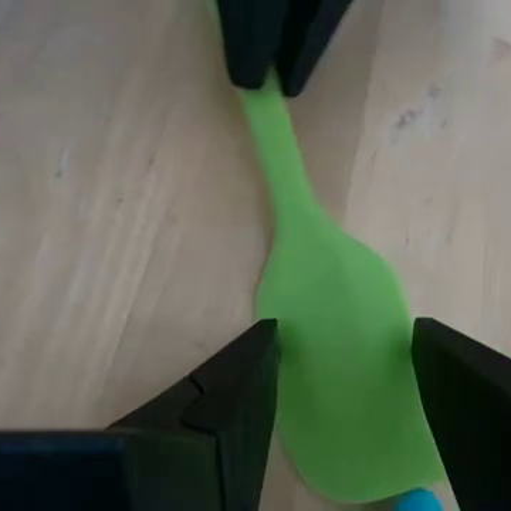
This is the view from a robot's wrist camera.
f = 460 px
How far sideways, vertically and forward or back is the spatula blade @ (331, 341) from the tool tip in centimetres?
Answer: left by 0.2 cm, down by 0.4 cm, forward by 0.5 cm
